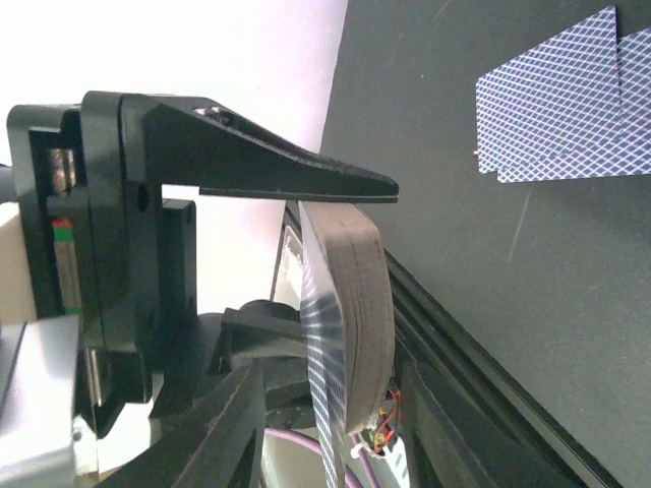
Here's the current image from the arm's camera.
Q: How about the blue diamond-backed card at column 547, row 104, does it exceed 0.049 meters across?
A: Yes.
